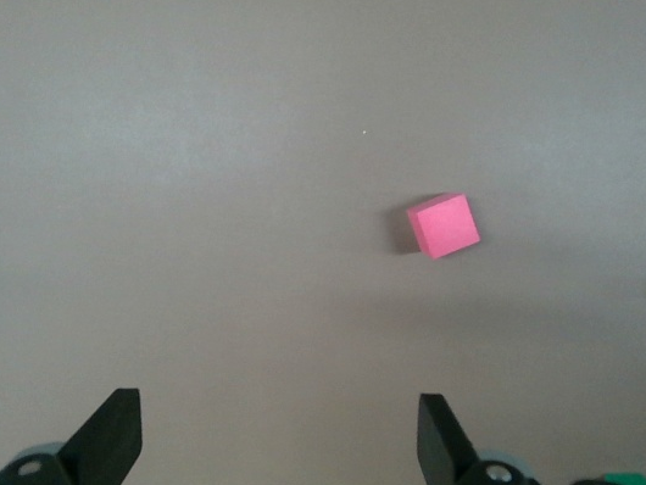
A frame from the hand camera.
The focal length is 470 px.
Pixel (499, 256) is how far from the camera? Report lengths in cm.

62.0

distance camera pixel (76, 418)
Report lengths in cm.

64.3

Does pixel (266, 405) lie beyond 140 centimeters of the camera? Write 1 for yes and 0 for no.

0

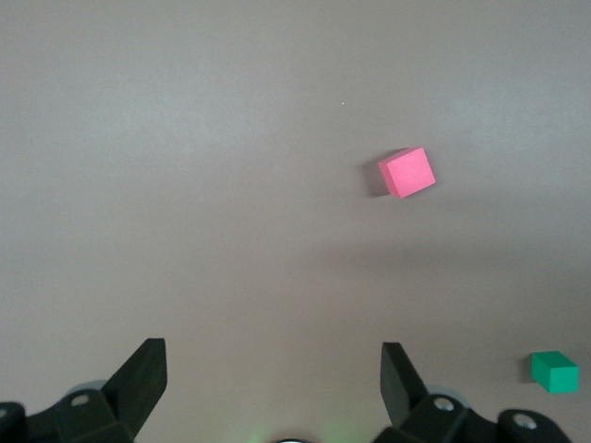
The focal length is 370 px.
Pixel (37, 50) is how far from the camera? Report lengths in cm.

58.0

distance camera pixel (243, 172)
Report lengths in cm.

61.5

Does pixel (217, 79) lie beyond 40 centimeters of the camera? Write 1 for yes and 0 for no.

1

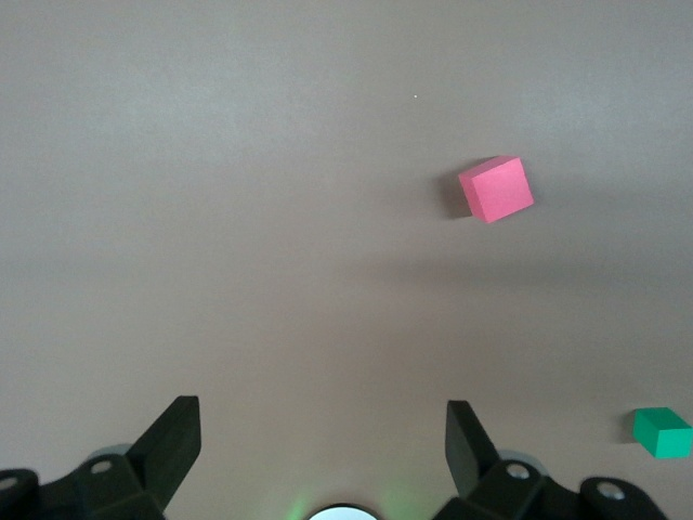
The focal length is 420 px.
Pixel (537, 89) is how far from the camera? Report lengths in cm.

51.4

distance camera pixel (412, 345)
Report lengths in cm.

61.0

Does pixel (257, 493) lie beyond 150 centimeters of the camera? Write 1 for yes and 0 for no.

0

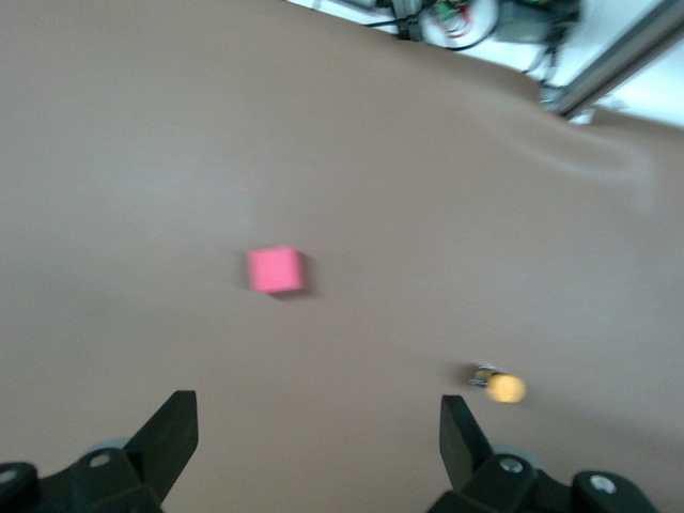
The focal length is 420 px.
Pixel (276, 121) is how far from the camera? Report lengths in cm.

66.2

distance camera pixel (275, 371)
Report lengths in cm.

64.5

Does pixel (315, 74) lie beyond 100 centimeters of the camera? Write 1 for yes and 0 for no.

0

